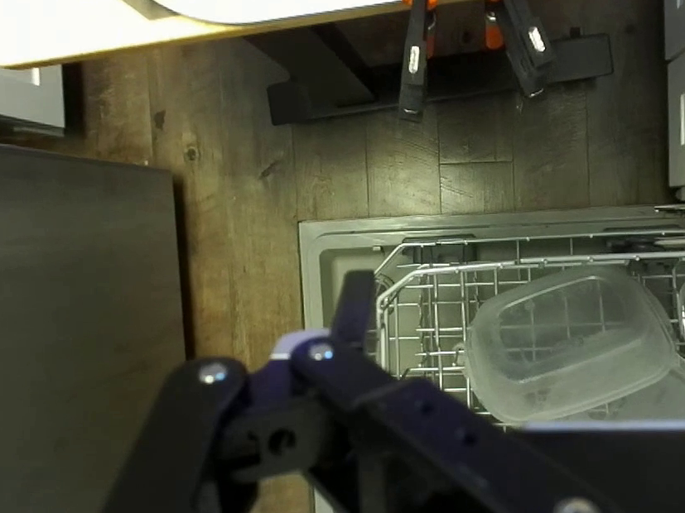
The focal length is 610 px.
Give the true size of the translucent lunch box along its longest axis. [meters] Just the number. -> 0.218
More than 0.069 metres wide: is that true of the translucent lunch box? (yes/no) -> yes
